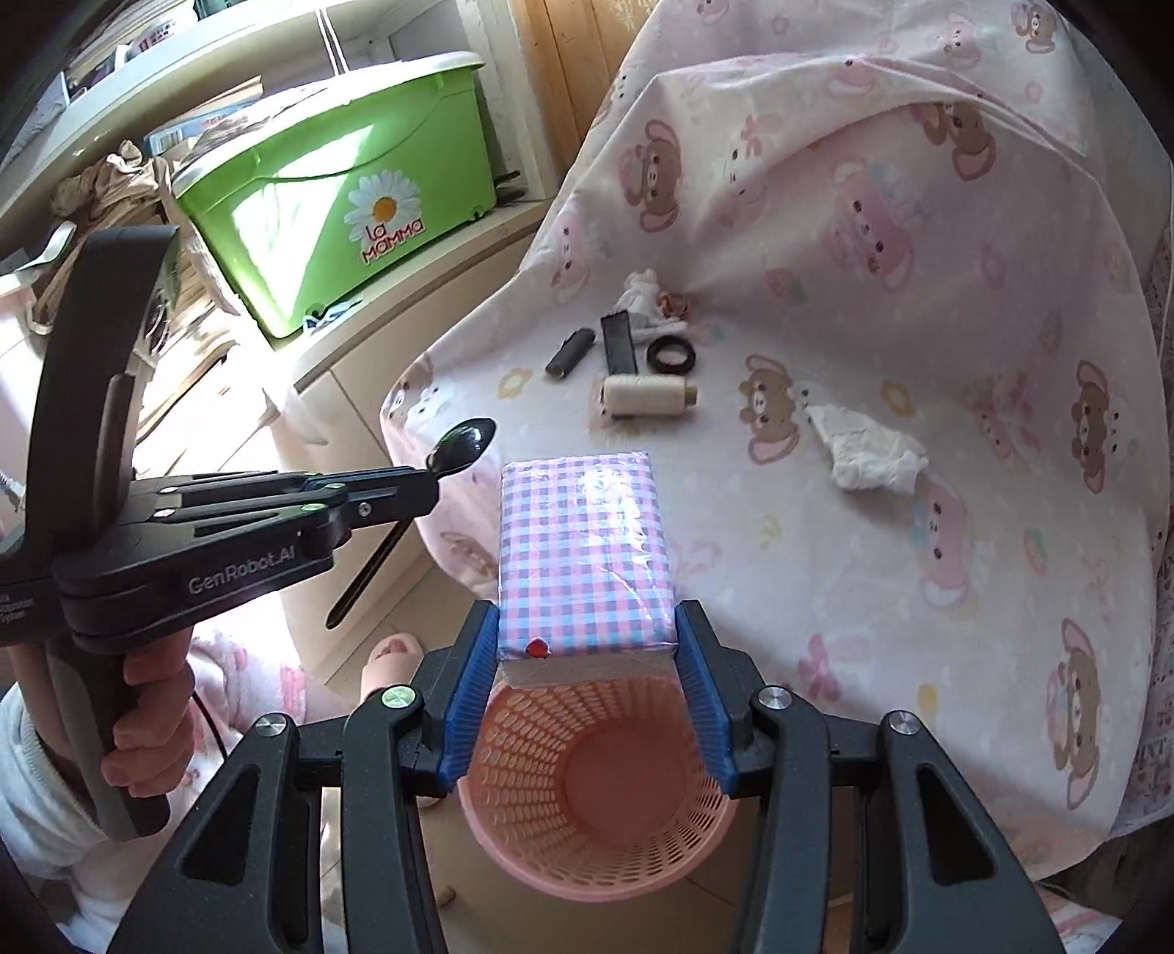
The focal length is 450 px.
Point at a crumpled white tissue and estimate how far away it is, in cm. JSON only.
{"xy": [869, 456], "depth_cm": 19.3}
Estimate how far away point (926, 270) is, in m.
0.193
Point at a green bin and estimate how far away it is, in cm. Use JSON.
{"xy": [338, 183], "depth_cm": 37.6}
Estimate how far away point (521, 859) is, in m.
0.293
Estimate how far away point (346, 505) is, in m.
0.139
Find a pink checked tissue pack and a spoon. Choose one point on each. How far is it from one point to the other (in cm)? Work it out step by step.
Pink checked tissue pack: pixel (582, 551), depth ≈ 12.9 cm
Spoon: pixel (461, 444), depth ≈ 19.1 cm
Offset across the image ≈ 6.6 cm
Depth offset = 19.1 − 12.9 = 6.2 cm
Straight-line distance = √(offset across the image² + depth offset²) = √(6.6² + 6.2²) = 9.1 cm
